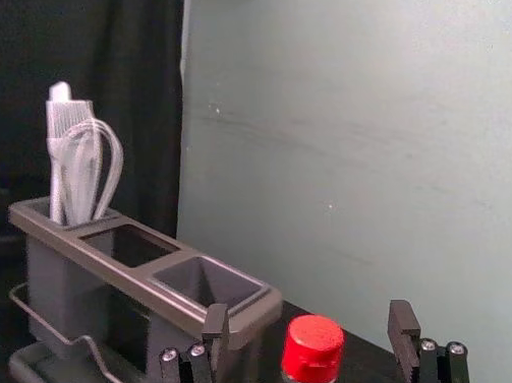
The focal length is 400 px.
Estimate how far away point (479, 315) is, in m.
0.688
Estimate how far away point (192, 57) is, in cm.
95.9
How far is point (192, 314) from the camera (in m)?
0.222
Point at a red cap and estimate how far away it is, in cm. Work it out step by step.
Position in the image: (313, 350)
Edges: (284, 347), (341, 356)
Apparent span = √((341 − 284)² + (356 − 347)²) = 58 px
Actual span ≈ 3.0 cm
Distance = focal length × actual span ÷ apparent span = 400 × 3.0 ÷ 58 = 20.7 cm
